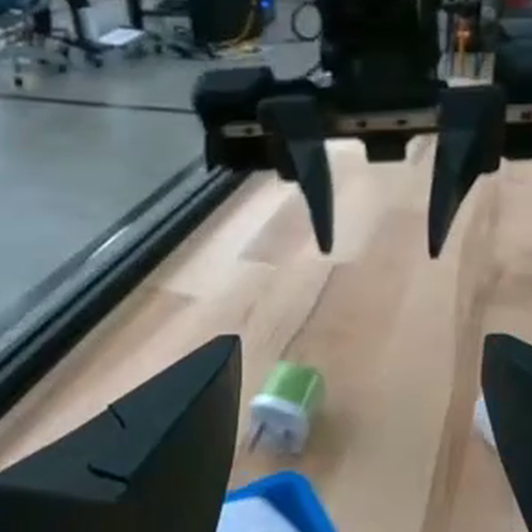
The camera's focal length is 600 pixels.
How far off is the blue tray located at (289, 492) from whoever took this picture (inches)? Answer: 8.1
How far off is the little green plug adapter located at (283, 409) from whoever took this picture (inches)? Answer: 11.0
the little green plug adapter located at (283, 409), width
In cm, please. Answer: 3.2
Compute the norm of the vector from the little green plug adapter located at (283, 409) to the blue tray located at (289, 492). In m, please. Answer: 0.075
